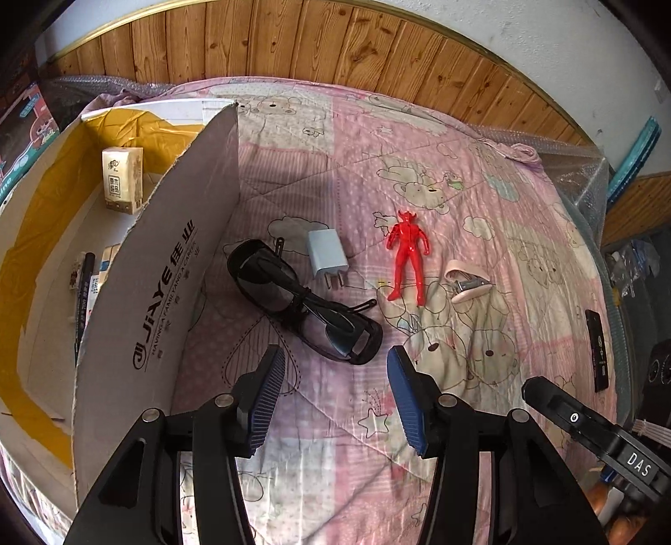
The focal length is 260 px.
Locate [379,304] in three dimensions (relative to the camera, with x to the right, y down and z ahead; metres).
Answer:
(0.042, 0.019, 0.245)

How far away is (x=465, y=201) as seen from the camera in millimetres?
355

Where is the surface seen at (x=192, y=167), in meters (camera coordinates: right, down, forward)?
(-0.092, -0.075, 0.135)

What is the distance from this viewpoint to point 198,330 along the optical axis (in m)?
0.198

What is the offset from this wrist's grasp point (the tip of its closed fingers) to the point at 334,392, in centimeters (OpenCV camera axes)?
(-0.1, 5.5, 7.1)

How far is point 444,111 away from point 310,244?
51.4 cm

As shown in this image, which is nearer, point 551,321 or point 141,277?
point 141,277

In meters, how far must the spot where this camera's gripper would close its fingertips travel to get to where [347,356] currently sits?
0.077

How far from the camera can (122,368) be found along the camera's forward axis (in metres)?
0.095

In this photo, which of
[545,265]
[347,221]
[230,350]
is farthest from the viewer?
[545,265]

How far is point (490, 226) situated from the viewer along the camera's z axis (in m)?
0.345

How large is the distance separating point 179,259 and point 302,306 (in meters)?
0.111

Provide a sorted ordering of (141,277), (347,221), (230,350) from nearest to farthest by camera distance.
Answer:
(141,277) < (230,350) < (347,221)

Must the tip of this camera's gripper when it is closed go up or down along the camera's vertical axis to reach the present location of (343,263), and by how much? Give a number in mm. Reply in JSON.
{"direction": "up", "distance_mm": 54}

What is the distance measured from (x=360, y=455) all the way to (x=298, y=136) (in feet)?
1.319

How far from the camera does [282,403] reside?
18.9 cm

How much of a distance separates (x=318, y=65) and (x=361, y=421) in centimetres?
58.3

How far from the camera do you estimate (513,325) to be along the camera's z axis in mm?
272

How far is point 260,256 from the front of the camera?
214mm

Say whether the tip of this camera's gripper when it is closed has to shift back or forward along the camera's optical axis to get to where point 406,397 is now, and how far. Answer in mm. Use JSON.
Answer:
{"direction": "back", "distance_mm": 44}

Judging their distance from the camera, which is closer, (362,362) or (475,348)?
(362,362)

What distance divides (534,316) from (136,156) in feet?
1.768

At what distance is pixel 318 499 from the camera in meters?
0.156

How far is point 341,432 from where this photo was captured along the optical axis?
0.188 m

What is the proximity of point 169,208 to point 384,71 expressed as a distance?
0.513m

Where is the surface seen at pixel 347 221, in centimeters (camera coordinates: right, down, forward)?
(1.4, -6.9, 28.1)

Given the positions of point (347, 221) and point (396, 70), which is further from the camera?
point (396, 70)
